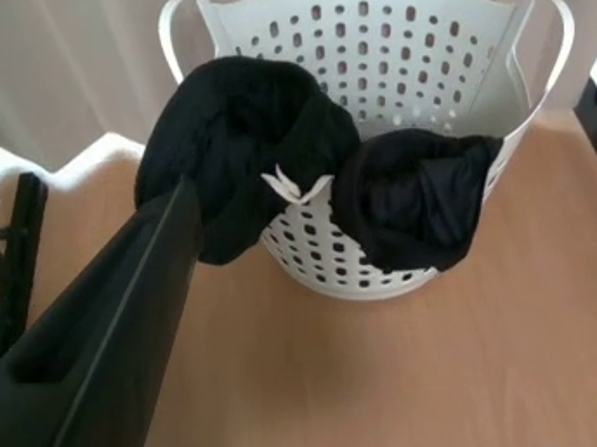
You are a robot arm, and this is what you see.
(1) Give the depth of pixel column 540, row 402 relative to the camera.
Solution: 741 mm
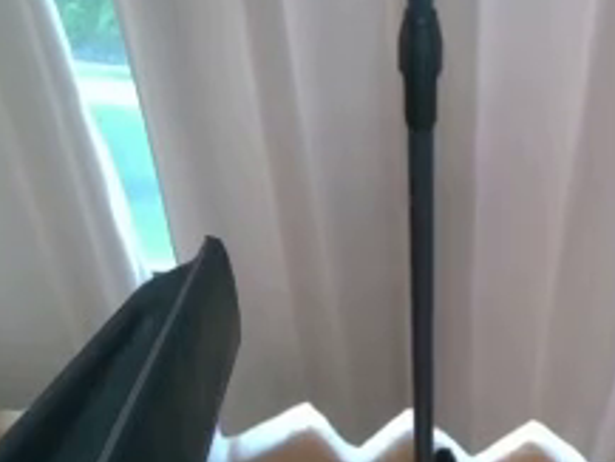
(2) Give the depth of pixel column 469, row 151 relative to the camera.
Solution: 1001 mm
